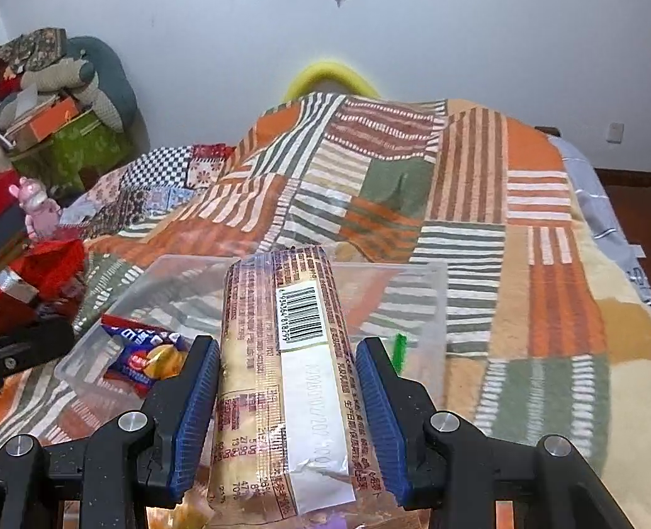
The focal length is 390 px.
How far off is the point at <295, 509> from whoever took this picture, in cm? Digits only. 8.2
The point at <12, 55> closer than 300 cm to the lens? yes
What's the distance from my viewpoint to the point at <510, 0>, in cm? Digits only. 108.0
